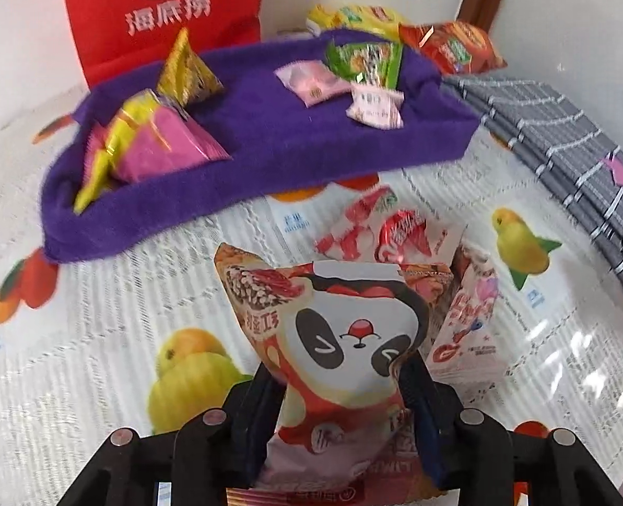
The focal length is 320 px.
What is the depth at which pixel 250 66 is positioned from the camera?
1.018 feet

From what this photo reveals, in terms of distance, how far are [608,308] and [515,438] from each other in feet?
0.76

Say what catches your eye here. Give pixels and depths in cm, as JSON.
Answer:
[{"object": "purple towel", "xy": [264, 157], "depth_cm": 19.2}, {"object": "green packet", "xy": [366, 61], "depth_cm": 28.0}, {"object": "panda-printed snack bag", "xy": [348, 330], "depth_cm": 7.6}, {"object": "pink packet", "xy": [332, 492], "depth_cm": 7.1}]

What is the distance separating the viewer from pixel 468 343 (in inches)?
5.47

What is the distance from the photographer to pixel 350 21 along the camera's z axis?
1.180 feet

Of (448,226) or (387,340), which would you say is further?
(448,226)

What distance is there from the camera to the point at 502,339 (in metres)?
0.16

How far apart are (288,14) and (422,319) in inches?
21.00

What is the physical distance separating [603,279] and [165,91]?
1.358 feet

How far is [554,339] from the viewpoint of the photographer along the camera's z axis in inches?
6.52

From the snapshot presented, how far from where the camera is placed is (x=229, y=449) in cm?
6.6

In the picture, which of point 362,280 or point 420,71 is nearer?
point 362,280

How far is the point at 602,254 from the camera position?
214 millimetres

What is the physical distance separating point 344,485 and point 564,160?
340mm

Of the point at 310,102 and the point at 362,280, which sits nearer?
the point at 362,280

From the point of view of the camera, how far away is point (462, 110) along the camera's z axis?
0.782 ft

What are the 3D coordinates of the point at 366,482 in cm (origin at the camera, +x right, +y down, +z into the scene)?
(1.4, 6.5, 7.3)

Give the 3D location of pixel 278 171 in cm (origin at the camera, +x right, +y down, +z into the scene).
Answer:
(-2.2, -5.3, 20.2)
